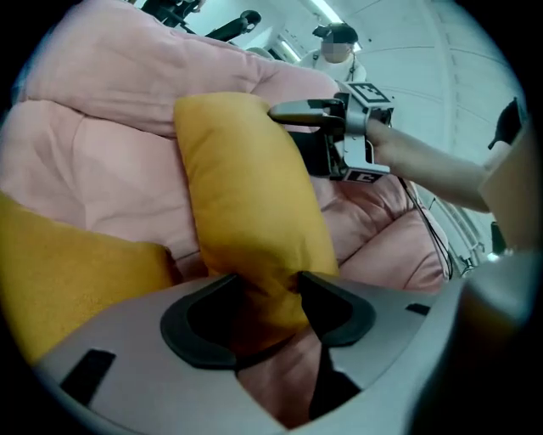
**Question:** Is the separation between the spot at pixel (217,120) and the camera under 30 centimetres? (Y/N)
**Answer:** Y

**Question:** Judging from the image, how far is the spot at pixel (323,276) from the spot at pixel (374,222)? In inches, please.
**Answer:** That's roughly 10.2 inches.

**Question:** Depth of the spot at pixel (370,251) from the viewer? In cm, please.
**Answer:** That's 20.7 centimetres.

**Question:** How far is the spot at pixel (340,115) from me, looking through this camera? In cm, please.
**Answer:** The camera is 13.4 centimetres from the spot at pixel (340,115).

